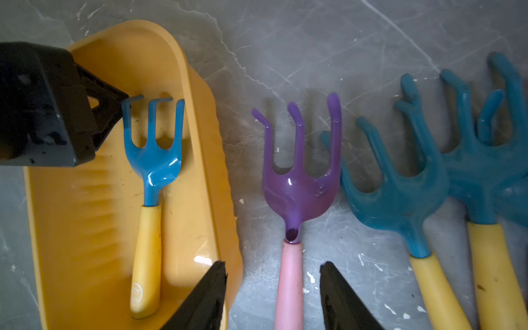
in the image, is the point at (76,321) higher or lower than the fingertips lower
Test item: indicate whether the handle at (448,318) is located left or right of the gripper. right
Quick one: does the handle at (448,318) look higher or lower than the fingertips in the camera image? lower
